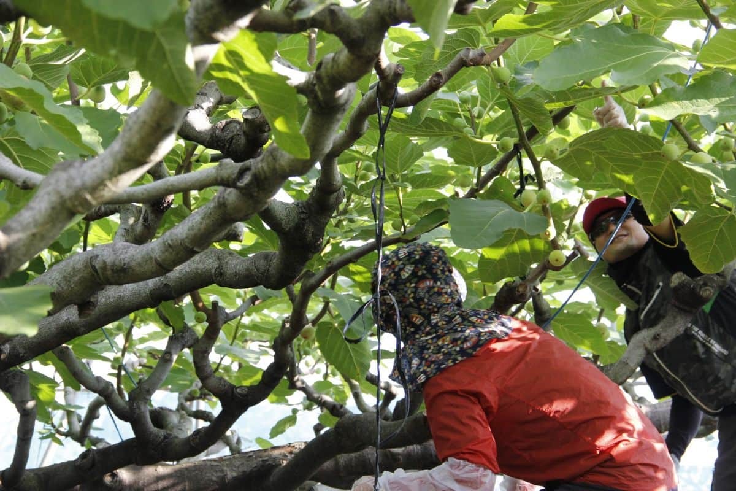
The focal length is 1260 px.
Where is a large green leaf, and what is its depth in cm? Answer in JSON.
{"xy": [632, 169], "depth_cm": 279.1}
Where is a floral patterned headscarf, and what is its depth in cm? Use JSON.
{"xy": [430, 313], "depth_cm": 304.6}
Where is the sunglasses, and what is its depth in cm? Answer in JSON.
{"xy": [605, 224], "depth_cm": 338.7}
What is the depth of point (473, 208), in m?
2.74
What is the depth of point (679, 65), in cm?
240.7
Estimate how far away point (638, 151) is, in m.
2.74
